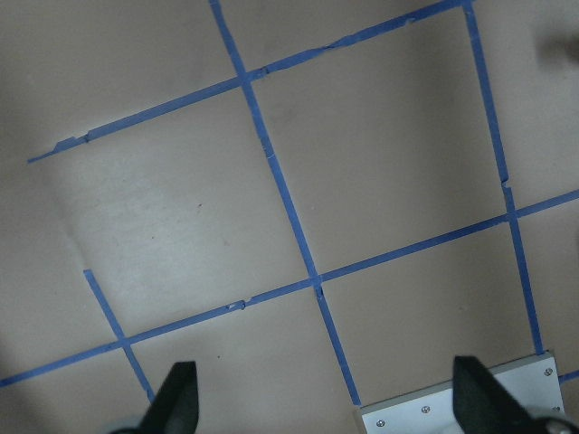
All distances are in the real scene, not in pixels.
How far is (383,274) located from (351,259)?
1.68 inches

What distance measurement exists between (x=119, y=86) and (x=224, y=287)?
0.818 ft

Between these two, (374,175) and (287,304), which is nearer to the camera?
(374,175)

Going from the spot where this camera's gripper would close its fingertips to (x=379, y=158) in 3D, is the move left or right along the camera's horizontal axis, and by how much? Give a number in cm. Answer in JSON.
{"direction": "right", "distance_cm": 8.5}

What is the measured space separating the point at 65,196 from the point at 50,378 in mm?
241

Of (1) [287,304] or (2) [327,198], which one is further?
(1) [287,304]

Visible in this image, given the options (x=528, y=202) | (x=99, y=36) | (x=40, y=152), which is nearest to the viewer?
(x=99, y=36)

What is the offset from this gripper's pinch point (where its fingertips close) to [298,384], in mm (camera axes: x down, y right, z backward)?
(158, -2, -380)

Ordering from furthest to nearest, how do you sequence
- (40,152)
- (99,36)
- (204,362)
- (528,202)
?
(204,362)
(528,202)
(40,152)
(99,36)

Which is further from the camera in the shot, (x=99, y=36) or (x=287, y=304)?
(x=287, y=304)

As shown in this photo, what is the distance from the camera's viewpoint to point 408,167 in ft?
1.53

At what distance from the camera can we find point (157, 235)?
48.0 cm

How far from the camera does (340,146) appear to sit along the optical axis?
0.46m

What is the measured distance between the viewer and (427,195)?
476 millimetres

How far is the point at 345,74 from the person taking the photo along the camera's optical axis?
1.436 feet

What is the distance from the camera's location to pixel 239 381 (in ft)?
1.76

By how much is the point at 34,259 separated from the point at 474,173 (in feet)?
1.67

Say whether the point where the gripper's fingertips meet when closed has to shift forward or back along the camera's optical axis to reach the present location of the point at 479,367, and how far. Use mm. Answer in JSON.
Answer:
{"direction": "back", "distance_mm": 26}

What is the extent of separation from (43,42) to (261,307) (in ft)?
1.21

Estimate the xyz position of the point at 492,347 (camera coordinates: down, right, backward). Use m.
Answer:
(0.166, 0.255, -0.532)

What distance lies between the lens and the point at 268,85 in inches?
17.26

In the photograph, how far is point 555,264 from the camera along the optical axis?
50.3cm

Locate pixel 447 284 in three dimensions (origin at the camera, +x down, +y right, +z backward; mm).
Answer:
(81, 188, -506)

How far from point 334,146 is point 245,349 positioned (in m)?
0.27

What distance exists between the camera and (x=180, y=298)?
502mm

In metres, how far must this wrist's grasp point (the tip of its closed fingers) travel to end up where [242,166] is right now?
0.33

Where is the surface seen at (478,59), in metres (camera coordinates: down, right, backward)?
(-0.164, 0.194, -0.436)
